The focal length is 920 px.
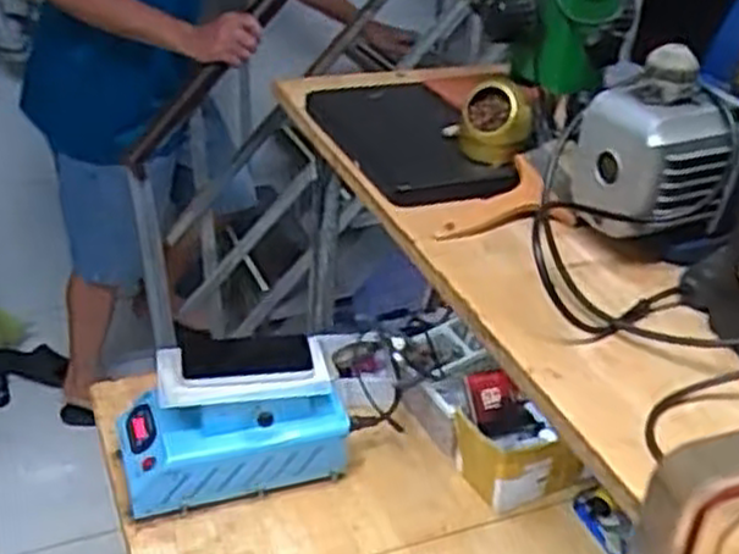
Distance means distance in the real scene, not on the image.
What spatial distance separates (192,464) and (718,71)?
0.679 meters

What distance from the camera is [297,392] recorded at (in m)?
1.049

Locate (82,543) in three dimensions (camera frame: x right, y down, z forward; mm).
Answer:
(-660, 614, 2145)

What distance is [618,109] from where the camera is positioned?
2.360 ft

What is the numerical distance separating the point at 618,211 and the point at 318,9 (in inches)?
79.93

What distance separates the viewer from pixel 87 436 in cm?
248.4

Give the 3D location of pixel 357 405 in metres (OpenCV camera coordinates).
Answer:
(-0.016, 0.170, 1.213)

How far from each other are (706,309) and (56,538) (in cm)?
191.3

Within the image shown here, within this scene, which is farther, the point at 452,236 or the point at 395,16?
the point at 395,16

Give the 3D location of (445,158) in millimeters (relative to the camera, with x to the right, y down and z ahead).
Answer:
(96, -152, 1166)

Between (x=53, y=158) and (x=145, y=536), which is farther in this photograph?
(x=53, y=158)

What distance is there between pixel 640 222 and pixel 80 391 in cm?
205.8

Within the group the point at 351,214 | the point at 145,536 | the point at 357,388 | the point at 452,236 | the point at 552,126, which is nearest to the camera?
the point at 452,236

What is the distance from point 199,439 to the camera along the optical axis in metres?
1.040

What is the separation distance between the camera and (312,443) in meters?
1.073

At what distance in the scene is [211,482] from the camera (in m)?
1.050

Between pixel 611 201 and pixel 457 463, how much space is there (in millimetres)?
507

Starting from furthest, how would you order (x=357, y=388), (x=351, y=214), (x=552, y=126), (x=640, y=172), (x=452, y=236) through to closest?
(x=351, y=214)
(x=357, y=388)
(x=552, y=126)
(x=452, y=236)
(x=640, y=172)

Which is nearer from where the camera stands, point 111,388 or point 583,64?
point 583,64

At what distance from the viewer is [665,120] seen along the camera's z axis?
0.694 meters

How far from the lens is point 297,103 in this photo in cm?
109.8

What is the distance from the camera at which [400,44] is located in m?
2.228

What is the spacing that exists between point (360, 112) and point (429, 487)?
1.509 feet
